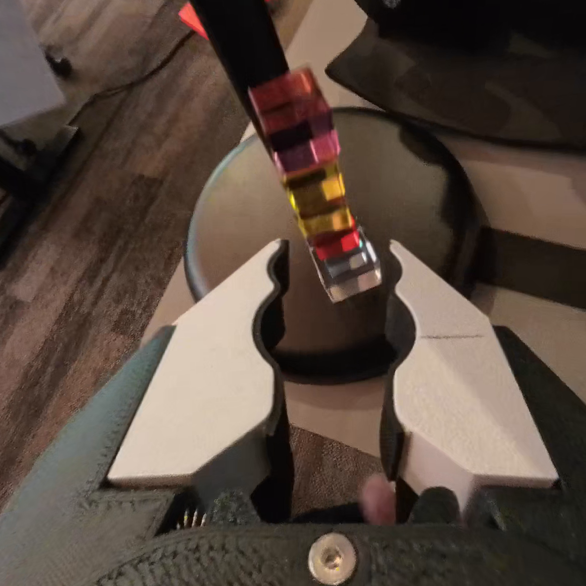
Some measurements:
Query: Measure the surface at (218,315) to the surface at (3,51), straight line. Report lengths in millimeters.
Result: around 1473 mm
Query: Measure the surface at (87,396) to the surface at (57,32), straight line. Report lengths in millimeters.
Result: around 1604 mm
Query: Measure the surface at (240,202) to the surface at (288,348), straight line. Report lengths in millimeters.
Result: around 131 mm
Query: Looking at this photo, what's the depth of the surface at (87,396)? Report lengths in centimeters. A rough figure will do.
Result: around 115 cm
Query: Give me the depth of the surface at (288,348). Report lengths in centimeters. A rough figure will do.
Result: around 29 cm
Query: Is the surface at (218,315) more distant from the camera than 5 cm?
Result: yep
